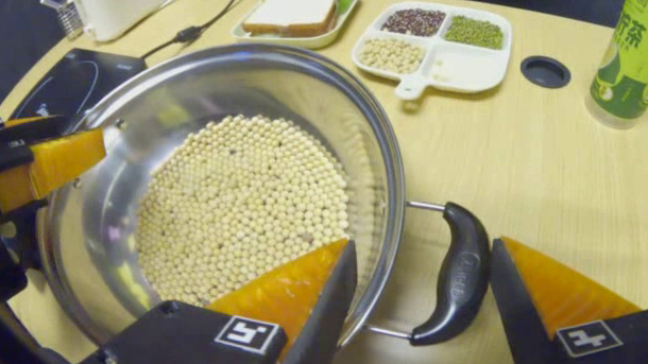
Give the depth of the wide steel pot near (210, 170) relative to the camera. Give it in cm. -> 29 centimetres
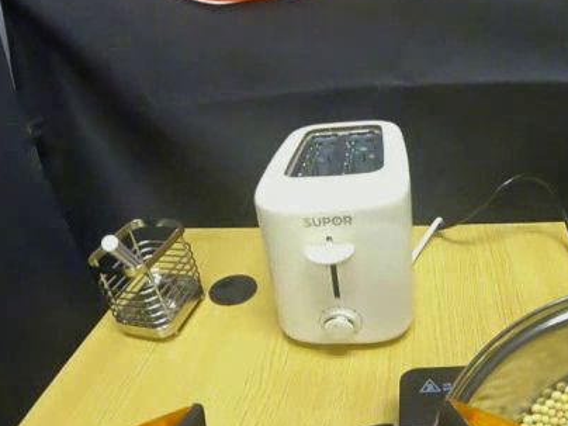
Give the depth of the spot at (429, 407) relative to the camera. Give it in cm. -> 25 centimetres
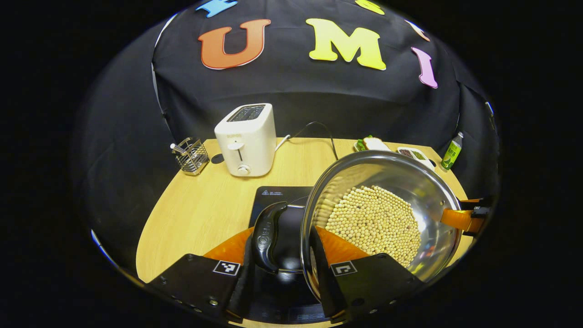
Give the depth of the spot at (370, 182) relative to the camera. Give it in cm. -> 22 centimetres
